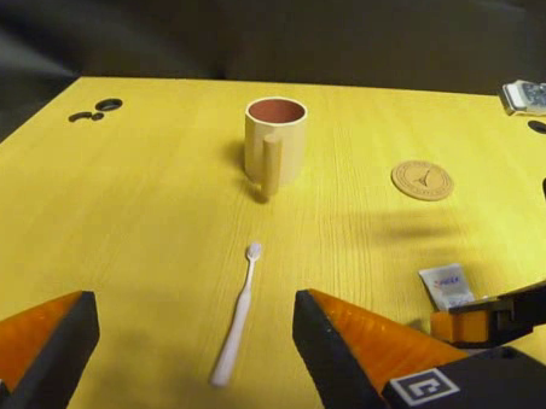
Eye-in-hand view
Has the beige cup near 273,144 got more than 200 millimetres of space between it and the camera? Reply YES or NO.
YES
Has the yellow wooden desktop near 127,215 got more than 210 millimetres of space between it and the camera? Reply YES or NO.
YES
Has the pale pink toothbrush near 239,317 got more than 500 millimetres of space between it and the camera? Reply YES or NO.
NO
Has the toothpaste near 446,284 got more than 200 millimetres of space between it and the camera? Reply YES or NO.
YES
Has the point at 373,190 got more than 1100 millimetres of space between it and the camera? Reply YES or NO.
NO
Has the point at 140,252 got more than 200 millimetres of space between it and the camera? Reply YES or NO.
YES
